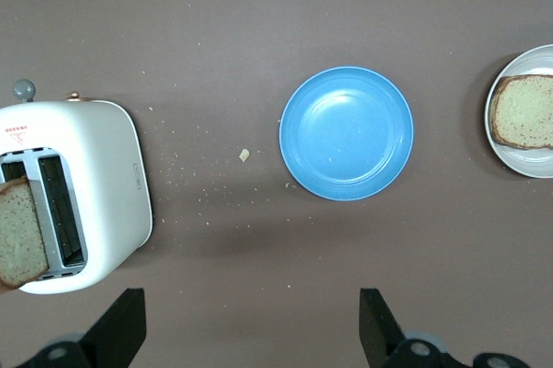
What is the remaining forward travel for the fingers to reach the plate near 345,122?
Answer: That'd be 15.4 inches.
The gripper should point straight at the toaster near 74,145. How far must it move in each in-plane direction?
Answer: Adjust 8.4 inches left and 2.2 inches up.
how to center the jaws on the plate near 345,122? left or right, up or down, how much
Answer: You'd go 4.4 inches right and 3.3 inches up.
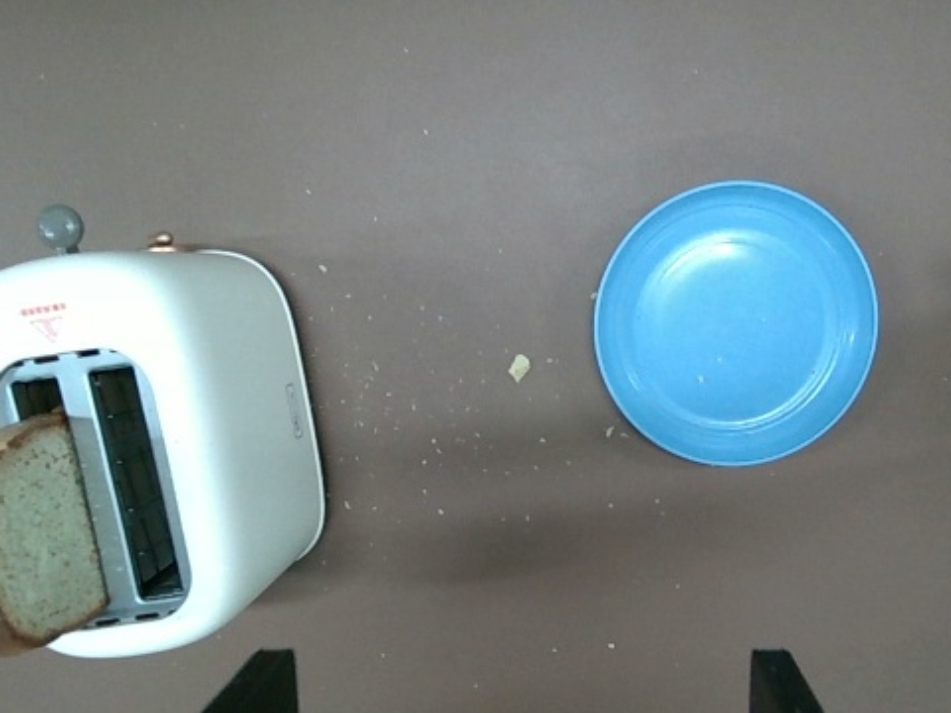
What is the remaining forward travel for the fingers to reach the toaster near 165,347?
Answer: That'd be 9.4 inches.
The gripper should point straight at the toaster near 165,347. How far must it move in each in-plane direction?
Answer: Adjust 8.0 inches left and 2.2 inches up.
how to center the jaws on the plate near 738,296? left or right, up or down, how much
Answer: You'd go 4.9 inches right and 3.3 inches up.
